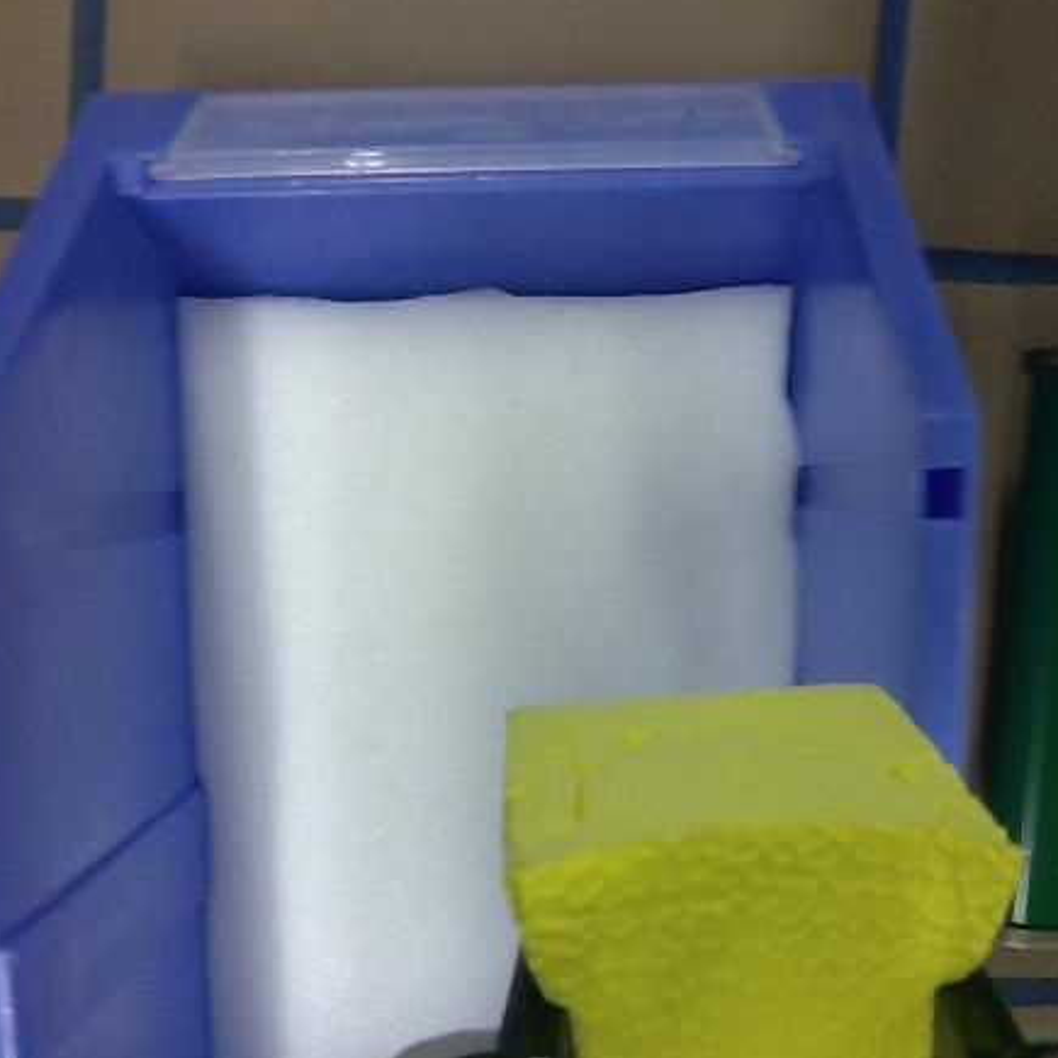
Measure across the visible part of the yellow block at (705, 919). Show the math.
Physical size ≈ 5.7 cm
Endpoints: (521, 919), (1000, 919)
Apparent size = 1000 − 521 = 479 px
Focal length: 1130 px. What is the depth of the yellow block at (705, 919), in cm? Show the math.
Depth = focal length × physical size ÷ apparent size = 1130 × 5.7 ÷ 479 = 13.4 cm
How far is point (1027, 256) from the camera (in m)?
0.328
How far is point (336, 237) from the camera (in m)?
0.274
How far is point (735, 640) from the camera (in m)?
0.297
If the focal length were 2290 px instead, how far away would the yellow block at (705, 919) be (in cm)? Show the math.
Depth = focal length × physical size ÷ apparent size = 2290 × 5.7 ÷ 479 = 27.3 cm
